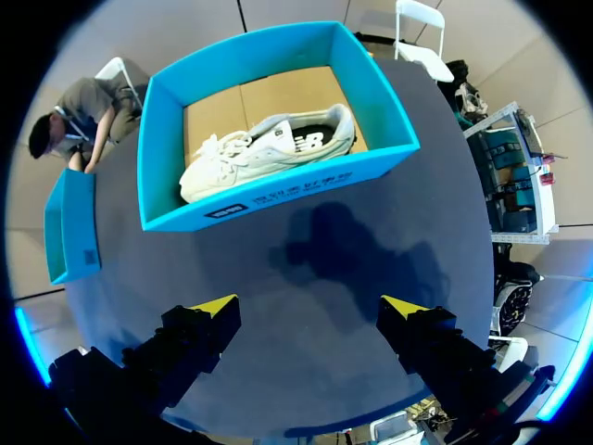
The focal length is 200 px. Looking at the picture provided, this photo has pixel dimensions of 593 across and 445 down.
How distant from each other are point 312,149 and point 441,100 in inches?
17.86

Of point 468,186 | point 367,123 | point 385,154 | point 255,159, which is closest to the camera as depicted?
point 385,154

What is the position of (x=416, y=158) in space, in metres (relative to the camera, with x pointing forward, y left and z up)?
(0.346, -0.223, 0.144)

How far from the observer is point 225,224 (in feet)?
1.074

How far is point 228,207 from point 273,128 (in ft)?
0.401

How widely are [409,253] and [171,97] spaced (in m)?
0.585

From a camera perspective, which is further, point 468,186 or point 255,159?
point 468,186

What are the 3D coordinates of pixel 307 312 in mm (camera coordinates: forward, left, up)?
(331, 4, -154)

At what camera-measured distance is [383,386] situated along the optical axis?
1.093 ft

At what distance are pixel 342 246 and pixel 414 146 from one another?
0.661 ft

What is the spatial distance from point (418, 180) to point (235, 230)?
0.366 m

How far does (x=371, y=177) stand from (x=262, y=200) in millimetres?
188

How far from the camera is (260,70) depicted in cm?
30.5

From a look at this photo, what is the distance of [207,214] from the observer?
236 mm

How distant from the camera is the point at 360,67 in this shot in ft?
0.764

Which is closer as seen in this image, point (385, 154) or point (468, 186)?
point (385, 154)

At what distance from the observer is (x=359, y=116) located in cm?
31.5

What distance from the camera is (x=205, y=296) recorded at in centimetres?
32.3

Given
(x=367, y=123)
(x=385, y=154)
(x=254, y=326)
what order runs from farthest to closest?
1. (x=254, y=326)
2. (x=367, y=123)
3. (x=385, y=154)

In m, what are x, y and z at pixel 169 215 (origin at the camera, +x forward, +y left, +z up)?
(0.187, 0.166, 0.015)

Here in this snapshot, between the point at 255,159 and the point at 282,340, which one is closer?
the point at 255,159

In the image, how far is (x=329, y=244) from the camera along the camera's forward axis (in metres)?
0.335

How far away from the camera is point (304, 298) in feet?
1.086
